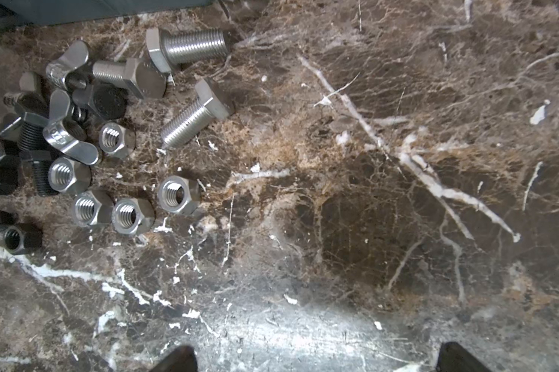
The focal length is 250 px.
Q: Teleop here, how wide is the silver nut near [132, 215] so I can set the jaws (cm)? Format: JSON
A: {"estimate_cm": 3}
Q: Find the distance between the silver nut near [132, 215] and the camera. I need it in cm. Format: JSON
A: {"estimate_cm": 19}
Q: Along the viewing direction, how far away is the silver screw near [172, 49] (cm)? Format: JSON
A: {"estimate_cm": 17}
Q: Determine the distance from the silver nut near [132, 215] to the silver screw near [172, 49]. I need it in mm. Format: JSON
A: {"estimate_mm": 113}
